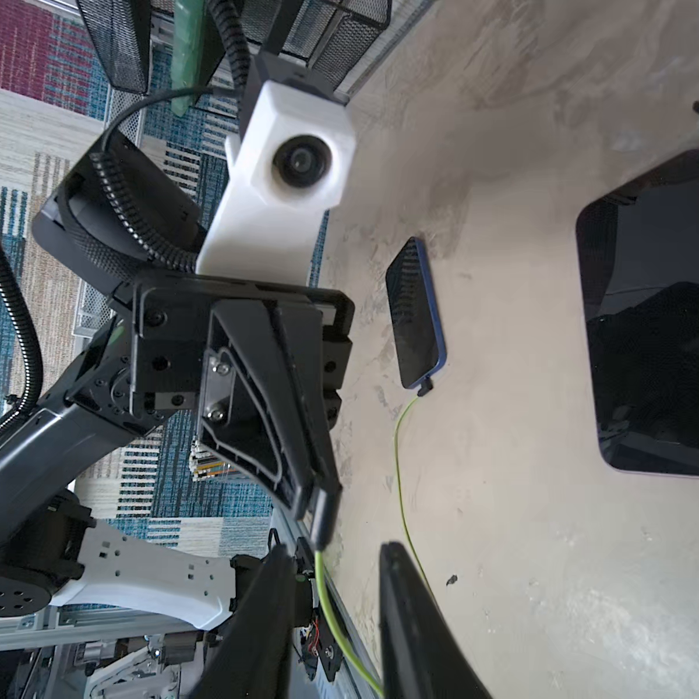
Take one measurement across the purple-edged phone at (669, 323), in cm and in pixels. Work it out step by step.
Real span ~ 14.8 cm
Opposite edges: (647, 172), (693, 476)
Apparent span = sqrt((693 - 647)**2 + (476 - 172)**2) = 307 px
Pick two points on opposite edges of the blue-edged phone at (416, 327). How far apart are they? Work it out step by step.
Real span ~ 15.3 cm
Opposite edges: (403, 247), (425, 379)
Apparent span = sqrt((425 - 403)**2 + (379 - 247)**2) = 134 px
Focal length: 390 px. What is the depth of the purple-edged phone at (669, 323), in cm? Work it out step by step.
Distance = focal length * real span / apparent span = 390 * 14.8 / 307 = 18.8 cm
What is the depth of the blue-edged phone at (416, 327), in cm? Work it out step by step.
Distance = focal length * real span / apparent span = 390 * 15.3 / 134 = 44.5 cm
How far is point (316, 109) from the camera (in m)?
0.142
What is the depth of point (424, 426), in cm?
39.1
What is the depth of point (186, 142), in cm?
73.1
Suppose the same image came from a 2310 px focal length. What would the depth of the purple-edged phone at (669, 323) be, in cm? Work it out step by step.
Distance = focal length * real span / apparent span = 2310 * 14.8 / 307 = 111.4 cm
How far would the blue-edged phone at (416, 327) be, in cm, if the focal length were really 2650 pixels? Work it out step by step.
Distance = focal length * real span / apparent span = 2650 * 15.3 / 134 = 302.6 cm
